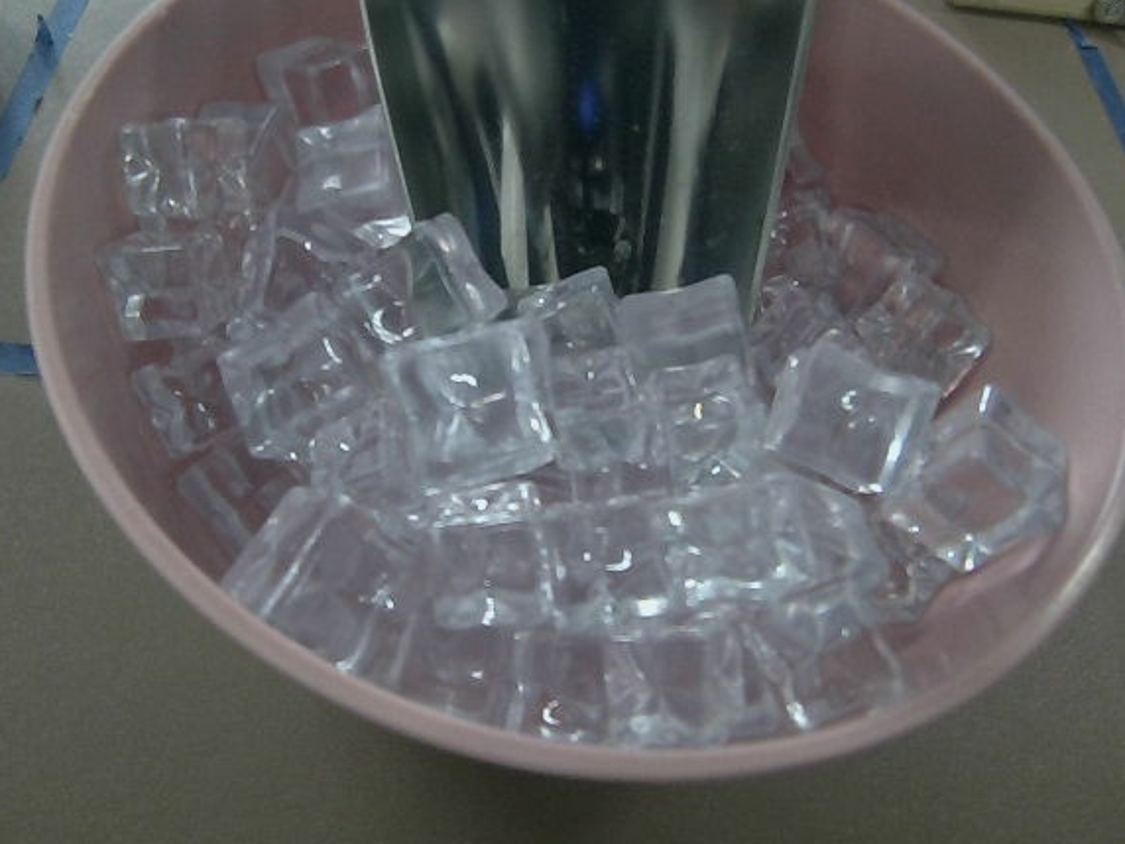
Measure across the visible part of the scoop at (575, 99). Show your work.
True span ~ 8.7 cm
Opposite edges: (384, 99), (793, 99)
Apparent span = 793 - 384 = 409 px
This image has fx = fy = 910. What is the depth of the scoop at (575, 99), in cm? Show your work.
Distance from the camera = focal length * true span / apparent span = 910 * 8.7 / 409 = 19.4 cm
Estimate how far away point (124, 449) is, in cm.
14.6
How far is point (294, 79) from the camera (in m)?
0.211
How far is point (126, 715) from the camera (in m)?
0.203
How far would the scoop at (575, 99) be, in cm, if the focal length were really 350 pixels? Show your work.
Distance from the camera = focal length * true span / apparent span = 350 * 8.7 / 409 = 7.4 cm
